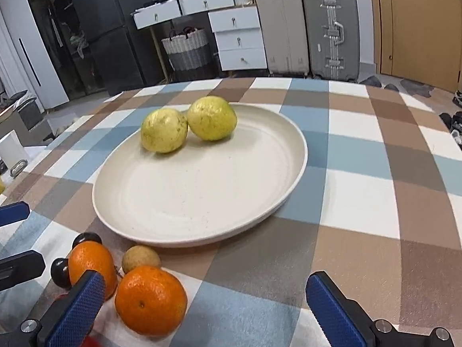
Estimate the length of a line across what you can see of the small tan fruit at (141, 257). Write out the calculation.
Physical size ≈ 2.5 cm
Edges: (121, 261), (158, 254)
Size in pixels = sqrt((158 - 121)^2 + (261 - 254)^2) = 38 px
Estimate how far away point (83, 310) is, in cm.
8.6
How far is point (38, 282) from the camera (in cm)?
18.3
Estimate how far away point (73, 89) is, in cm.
237.9
